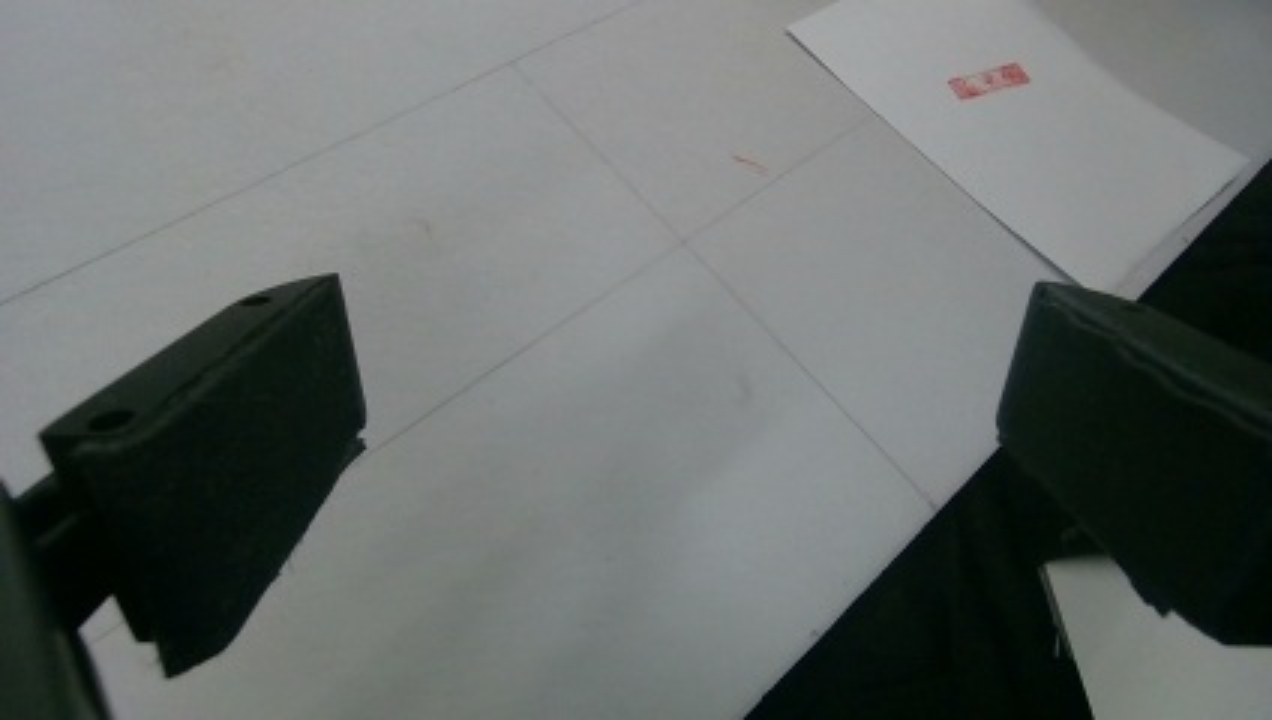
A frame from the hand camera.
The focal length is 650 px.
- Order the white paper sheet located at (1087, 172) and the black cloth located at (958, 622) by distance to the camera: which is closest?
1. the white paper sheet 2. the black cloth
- 2. the black cloth
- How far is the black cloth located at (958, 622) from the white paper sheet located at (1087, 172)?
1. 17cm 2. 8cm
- 1. 17cm
